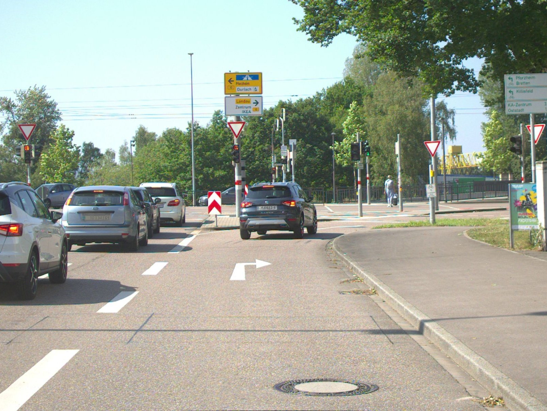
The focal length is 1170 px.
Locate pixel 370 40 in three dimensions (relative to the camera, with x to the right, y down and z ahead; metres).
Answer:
(2.08, -3.51, 25.18)

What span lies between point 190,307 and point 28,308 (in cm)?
198

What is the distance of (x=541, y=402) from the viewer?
7.70m

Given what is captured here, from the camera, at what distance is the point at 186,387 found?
29.0 feet

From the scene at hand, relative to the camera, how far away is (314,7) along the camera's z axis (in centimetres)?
2758

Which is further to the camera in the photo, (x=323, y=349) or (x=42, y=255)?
(x=42, y=255)

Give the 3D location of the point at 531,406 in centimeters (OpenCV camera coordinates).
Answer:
(168, 130, 763)

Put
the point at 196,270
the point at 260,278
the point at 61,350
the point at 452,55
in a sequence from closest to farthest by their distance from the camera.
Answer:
the point at 61,350 < the point at 260,278 < the point at 196,270 < the point at 452,55

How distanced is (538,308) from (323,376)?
423 cm

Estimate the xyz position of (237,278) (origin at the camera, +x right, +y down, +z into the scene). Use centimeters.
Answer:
(-59, 117, 1888)

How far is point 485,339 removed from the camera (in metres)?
10.7

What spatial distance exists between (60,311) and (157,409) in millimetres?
6412

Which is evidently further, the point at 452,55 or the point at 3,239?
the point at 452,55

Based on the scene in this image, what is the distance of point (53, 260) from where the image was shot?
1598cm

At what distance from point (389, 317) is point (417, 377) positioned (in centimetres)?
422

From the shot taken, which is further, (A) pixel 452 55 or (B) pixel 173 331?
(A) pixel 452 55

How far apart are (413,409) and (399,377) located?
1132 millimetres

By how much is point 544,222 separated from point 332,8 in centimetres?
772

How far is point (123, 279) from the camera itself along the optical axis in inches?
737

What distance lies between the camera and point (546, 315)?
1219 cm

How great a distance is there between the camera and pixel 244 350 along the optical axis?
10.9 metres

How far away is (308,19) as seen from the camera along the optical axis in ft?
90.9

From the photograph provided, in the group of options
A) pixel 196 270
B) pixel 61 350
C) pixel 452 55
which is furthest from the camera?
pixel 452 55
